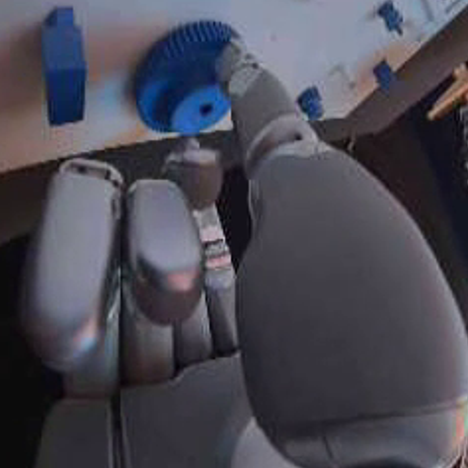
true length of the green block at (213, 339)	Not in this picture
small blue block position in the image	(62, 62)
